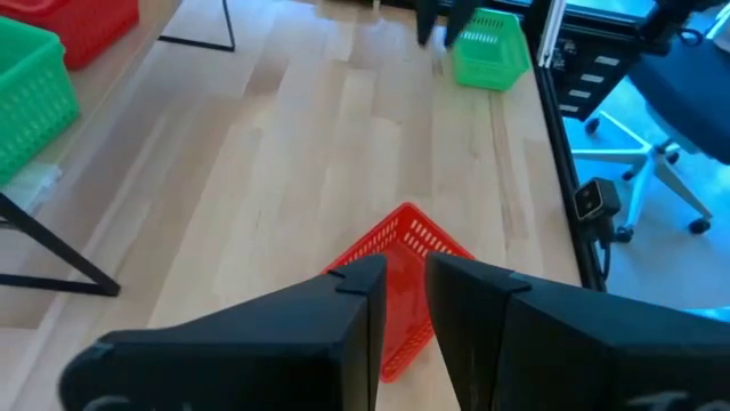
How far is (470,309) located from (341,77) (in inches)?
22.77

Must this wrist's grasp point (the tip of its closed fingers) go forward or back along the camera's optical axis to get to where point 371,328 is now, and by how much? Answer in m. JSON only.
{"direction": "back", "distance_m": 0.046}

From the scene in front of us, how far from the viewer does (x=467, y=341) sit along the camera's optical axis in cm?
6.8

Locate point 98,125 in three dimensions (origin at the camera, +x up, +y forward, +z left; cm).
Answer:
(7.1, 30.7, 22.6)

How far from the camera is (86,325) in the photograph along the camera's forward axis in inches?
13.69

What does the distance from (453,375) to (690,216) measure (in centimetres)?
216.8

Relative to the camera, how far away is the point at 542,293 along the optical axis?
6.4 centimetres

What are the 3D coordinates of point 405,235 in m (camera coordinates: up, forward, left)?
(-0.030, 0.418, -0.042)

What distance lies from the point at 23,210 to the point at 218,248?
18.0 centimetres

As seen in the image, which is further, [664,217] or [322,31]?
[664,217]

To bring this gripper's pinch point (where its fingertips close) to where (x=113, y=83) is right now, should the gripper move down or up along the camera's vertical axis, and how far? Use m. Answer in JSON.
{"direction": "up", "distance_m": 0.130}

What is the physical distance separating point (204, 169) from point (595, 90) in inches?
34.26

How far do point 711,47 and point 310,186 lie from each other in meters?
2.088

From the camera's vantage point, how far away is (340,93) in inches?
22.64

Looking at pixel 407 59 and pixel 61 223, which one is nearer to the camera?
pixel 61 223

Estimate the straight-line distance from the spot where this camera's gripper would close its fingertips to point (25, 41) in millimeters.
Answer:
323

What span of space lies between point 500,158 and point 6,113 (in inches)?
20.88

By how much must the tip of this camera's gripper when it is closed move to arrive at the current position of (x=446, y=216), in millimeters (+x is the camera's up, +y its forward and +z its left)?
(10, 367, -91)

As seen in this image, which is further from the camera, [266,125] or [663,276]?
[663,276]

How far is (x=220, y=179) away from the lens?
458mm

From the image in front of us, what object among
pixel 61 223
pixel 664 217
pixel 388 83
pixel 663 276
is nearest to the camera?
pixel 61 223

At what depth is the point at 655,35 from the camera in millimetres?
750

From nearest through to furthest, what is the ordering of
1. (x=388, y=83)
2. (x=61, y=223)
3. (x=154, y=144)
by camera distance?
1. (x=61, y=223)
2. (x=154, y=144)
3. (x=388, y=83)

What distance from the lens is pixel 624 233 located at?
1531mm

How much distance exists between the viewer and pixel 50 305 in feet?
1.156

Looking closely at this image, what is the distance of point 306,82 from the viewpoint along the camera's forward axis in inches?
22.71

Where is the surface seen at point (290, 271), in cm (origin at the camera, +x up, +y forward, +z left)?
(-6.8, 40.7, 8.6)
